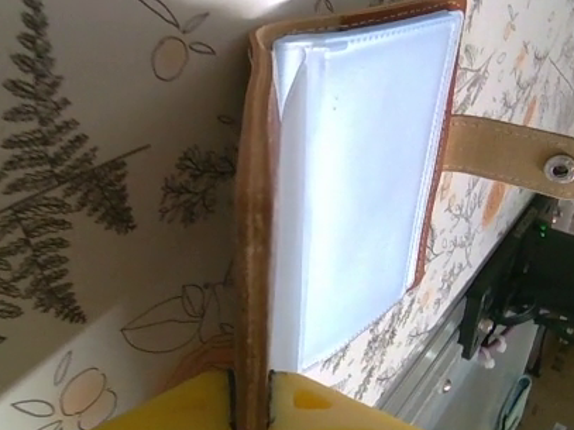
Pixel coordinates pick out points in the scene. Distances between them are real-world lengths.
Determine the distance from the spot at pixel (492, 257) to the spot at pixel (456, 227). approximately 12.2 cm
What's the range from the camera to the spot at pixel (127, 339)? approximately 11.2 cm
the depth at the spot at pixel (54, 291)? approximately 9.2 cm
Give the 3D distance separating the spot at pixel (17, 264) and the spot at pixel (127, 339). approximately 3.4 cm
How far is the spot at pixel (17, 264) from where the picture was taken? approximately 8.4 cm
